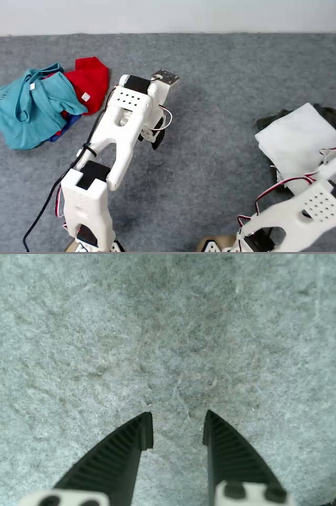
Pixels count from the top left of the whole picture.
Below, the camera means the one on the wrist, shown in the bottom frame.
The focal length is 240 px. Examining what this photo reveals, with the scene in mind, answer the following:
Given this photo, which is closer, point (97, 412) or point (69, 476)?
point (69, 476)

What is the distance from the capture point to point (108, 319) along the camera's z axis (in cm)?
15.6

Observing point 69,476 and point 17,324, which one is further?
point 17,324

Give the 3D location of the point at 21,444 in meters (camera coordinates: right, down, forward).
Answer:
(-0.128, 0.060, 0.218)

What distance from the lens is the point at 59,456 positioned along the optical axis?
8.85 inches

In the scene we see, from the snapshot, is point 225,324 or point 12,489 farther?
point 12,489

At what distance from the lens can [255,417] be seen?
0.601ft

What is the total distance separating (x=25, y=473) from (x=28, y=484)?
0.74 inches

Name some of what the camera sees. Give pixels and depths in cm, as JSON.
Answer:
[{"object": "grey felt bench", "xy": [173, 332], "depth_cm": 15.9}]

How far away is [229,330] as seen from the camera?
15.7 centimetres

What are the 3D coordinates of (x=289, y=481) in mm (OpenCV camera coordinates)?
(126, 103, 241)

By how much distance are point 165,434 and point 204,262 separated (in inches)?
5.25

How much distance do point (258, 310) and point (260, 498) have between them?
112mm

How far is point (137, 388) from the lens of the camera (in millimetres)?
180

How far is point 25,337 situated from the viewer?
16.4 centimetres

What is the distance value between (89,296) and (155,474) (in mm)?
173

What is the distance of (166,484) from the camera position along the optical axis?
0.796 feet

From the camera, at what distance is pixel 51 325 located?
0.159 meters
